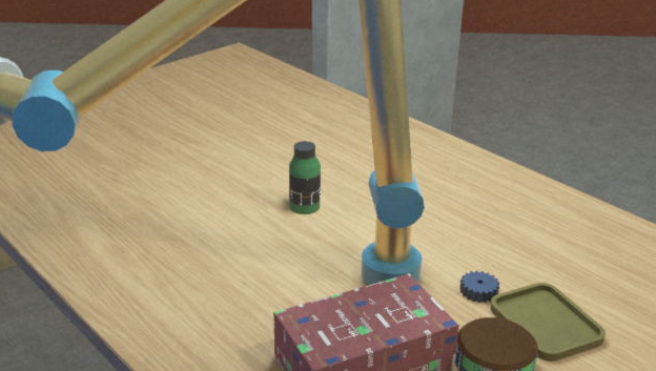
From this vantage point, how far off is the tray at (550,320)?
~38.1 inches
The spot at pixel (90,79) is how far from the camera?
~29.5 inches
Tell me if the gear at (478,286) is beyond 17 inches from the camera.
yep
